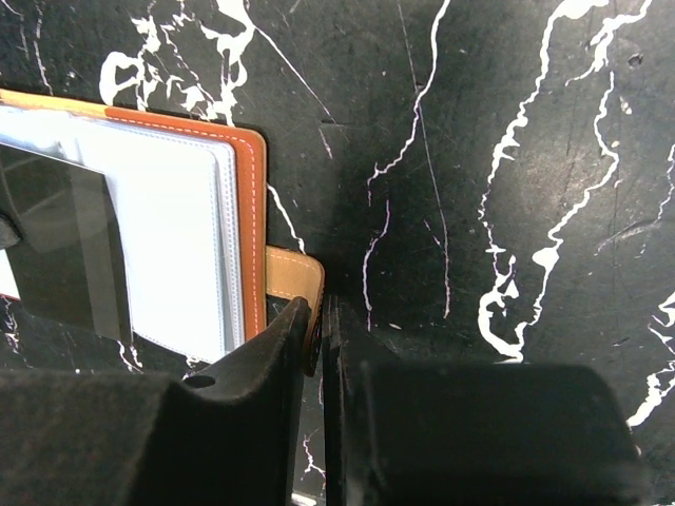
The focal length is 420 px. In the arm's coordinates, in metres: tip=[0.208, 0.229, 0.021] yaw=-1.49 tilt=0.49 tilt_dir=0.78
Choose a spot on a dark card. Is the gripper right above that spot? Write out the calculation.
Dark card: at (63, 253)
Going straight down, the gripper lands at: (317, 301)
Offset right in the image ≈ -0.108 m
Offset up in the image ≈ 0.005 m
Image right, in the arm's axes = (cos(yaw), sin(yaw)) = (cos(-1.49), sin(-1.49)) = (0.081, -0.997)
Image up, in the arm's axes = (-sin(yaw), cos(yaw)) = (0.997, 0.081)
Move = offset right × image right + offset up × image up = -0.108 × (0.081, -0.997) + 0.005 × (0.997, 0.081) = (-0.004, 0.108) m
New position = tip + move = (0.208, 0.229) + (-0.004, 0.108) = (0.204, 0.337) m
Length of the move = √((-0.004)² + 0.108²) = 0.108 m
Lined up (within 0.02 m)? 0.108 ≥ 0.02, so no
